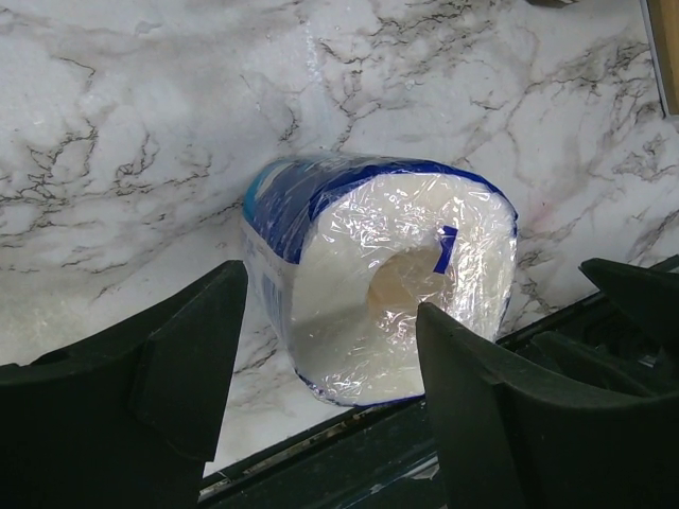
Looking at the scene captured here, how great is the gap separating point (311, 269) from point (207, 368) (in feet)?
0.165

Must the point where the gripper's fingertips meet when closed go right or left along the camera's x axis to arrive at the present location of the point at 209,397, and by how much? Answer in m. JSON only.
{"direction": "left", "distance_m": 0.030}

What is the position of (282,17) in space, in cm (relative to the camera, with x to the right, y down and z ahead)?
(-3.2, -13.1, 22.2)

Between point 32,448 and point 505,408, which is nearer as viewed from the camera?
point 32,448

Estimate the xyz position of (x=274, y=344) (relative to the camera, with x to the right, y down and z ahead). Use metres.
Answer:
(-0.044, 0.055, 0.271)

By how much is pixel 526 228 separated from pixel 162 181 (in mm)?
271

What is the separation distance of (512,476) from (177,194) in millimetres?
208

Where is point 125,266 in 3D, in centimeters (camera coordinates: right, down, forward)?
(-11.7, 0.4, 22.3)

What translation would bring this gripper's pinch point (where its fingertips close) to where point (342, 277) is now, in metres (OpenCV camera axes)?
(0.006, -0.012, 0.002)

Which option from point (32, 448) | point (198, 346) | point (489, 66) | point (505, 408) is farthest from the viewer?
point (489, 66)

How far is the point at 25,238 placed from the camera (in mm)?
202

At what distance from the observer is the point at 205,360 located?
0.110 metres

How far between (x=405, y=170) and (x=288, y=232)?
1.93 inches

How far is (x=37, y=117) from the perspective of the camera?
0.191 m

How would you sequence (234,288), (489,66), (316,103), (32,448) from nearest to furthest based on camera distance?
(32,448) → (234,288) → (316,103) → (489,66)

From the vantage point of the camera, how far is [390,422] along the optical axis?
33.3cm

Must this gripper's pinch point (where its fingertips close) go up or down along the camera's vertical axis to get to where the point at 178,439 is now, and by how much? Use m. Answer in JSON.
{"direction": "down", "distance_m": 0.021}

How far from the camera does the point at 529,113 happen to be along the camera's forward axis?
1.006 ft

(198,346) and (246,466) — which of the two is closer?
(198,346)

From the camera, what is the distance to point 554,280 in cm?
36.6

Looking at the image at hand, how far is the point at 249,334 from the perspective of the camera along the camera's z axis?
263mm

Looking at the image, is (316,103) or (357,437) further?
(357,437)

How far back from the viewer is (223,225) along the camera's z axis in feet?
0.782

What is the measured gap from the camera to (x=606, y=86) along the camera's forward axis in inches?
13.00

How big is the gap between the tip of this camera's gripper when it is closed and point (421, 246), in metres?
0.045

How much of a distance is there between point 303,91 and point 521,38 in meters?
0.165

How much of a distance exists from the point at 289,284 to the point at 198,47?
0.144 meters
